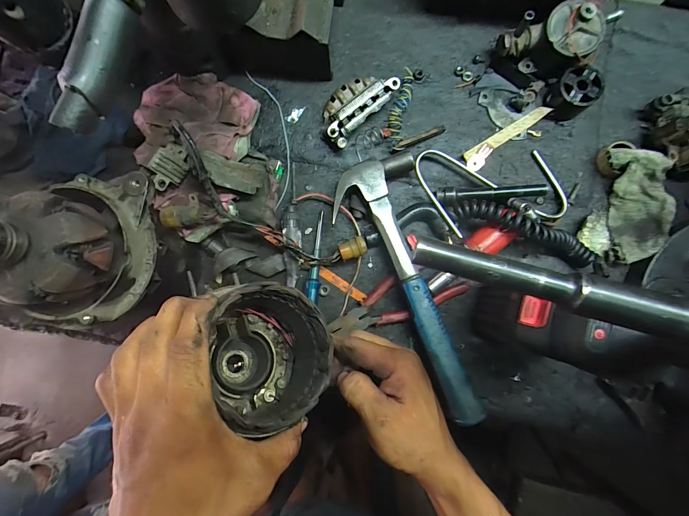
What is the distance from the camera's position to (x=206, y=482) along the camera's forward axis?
0.607 ft

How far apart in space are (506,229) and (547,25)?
0.814 feet

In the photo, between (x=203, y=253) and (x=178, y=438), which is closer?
(x=178, y=438)

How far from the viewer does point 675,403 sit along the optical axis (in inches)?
14.69

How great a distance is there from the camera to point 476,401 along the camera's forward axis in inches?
14.62

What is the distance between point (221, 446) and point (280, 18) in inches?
16.86

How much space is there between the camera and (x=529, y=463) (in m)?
1.08

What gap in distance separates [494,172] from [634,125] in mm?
202

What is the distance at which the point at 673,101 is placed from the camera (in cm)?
40.1

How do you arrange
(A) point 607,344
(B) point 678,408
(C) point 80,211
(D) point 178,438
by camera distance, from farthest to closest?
(B) point 678,408 → (C) point 80,211 → (A) point 607,344 → (D) point 178,438

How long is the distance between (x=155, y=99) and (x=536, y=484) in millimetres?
1073

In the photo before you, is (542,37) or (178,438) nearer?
(178,438)

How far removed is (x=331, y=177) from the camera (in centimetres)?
43.9

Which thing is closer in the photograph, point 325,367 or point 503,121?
point 325,367

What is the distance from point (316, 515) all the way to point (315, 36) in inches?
23.10

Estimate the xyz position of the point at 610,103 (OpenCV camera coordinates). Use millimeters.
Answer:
(363, -211, 442)

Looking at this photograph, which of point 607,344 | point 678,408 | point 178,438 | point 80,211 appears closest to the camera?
point 178,438

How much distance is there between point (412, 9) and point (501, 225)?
324mm

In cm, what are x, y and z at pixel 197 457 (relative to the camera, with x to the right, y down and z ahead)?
(-8.3, 11.2, 18.2)

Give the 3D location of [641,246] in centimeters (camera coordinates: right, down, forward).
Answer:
(36.2, -1.4, 39.5)

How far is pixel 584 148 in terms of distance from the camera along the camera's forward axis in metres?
0.43

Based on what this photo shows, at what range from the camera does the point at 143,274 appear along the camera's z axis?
30.8cm

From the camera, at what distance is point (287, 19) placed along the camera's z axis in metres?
0.37
